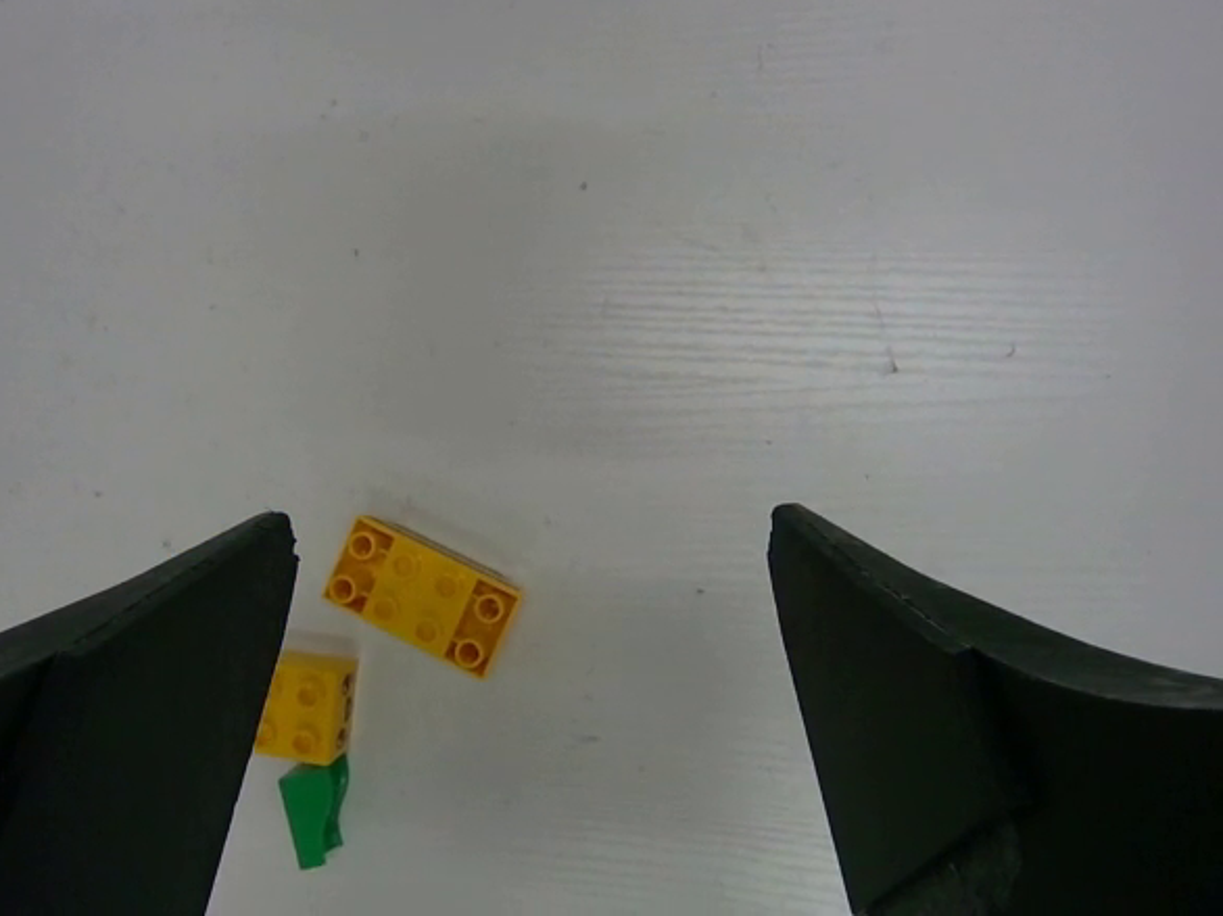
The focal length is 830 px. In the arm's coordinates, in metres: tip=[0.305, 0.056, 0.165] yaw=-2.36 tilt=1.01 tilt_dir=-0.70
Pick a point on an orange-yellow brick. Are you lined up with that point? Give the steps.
Orange-yellow brick: pixel (418, 591)
Spot straight below the gripper: (607, 528)
Gap right in the image ≈ -0.061 m
Gap up in the image ≈ -0.020 m
Image right, in the arm's axes = (cos(yaw), sin(yaw)) = (cos(-2.36), sin(-2.36)) = (-0.710, -0.704)
Image up, in the arm's axes = (-sin(yaw), cos(yaw)) = (0.704, -0.710)
Move = gap right × image right + gap up × image up = -0.061 × (-0.710, -0.704) + (-0.020) × (0.704, -0.710) = (0.029, 0.057) m
Goal = tip + move = (0.305, 0.056) + (0.029, 0.057) = (0.334, 0.113) m
Length of the move = √(0.029² + 0.057²) = 0.064 m
Lined up (within 0.02 m)? 0.064 ≥ 0.02, so no
